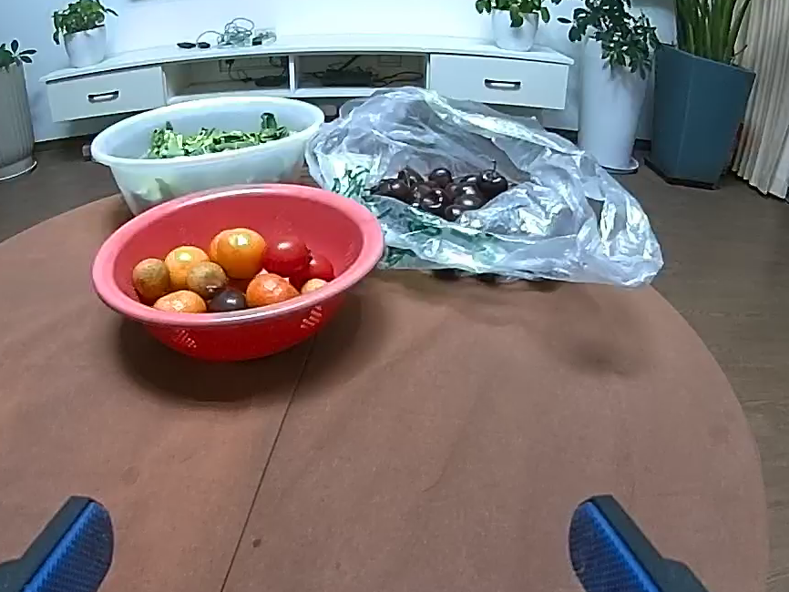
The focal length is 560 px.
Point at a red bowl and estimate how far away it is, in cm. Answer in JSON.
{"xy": [334, 225], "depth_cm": 40.8}
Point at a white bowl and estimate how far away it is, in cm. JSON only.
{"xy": [147, 179], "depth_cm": 45.2}
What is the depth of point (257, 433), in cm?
30.1
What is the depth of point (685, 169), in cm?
181.6
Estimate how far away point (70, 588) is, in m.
0.087
